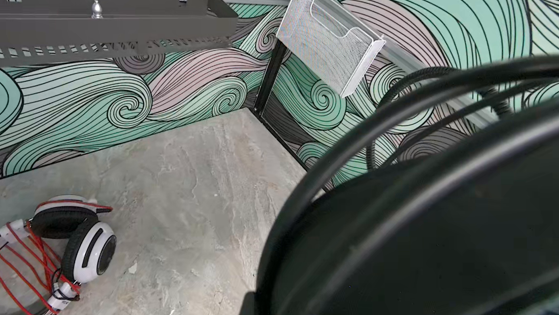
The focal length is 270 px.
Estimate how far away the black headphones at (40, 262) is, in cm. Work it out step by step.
Actual size ≈ 16.8 cm
Opposite edges: (16, 220), (66, 305)
Size in pixels = √((66 − 16)² + (305 − 220)²) = 99 px
Distance = focal length × actual size ÷ size in pixels = 270 × 16.8 ÷ 99 = 45.8 cm
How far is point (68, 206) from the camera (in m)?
0.494
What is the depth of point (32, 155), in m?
0.619
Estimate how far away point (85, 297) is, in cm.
49.4
